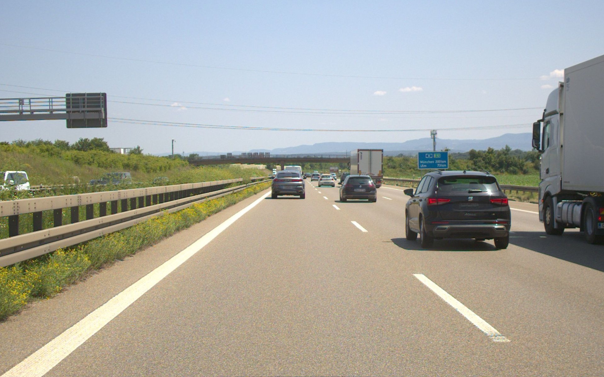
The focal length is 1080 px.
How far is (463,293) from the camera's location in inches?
561

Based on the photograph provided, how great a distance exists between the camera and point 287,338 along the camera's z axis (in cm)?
1021

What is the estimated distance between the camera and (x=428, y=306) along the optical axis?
42.1 feet

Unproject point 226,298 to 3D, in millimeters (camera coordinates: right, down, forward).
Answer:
(-940, 1361, 13404)

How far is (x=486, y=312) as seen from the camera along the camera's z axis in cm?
1216

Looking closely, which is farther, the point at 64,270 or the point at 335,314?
the point at 64,270

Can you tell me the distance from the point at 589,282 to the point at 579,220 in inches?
383

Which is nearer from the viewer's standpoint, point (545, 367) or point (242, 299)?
point (545, 367)

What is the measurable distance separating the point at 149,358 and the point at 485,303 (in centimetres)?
537

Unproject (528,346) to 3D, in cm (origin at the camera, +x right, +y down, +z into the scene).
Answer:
(206, 143, 988)

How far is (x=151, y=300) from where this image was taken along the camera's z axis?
13169mm

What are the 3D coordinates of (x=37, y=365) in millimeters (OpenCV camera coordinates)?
(-2126, 1413, 8697)

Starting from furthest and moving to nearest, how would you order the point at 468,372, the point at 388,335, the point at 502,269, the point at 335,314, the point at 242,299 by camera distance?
the point at 502,269 → the point at 242,299 → the point at 335,314 → the point at 388,335 → the point at 468,372

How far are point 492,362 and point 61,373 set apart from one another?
3492 millimetres

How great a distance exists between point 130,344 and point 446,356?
282 cm

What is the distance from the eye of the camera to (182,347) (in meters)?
9.71

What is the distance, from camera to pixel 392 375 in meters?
8.35

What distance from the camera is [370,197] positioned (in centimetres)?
5498

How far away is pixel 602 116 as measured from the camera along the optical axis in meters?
23.4

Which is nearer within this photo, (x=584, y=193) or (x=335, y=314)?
(x=335, y=314)

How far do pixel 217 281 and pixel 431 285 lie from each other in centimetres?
307

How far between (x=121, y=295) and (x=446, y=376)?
6.28m

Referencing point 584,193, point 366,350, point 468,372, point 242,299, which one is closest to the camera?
point 468,372
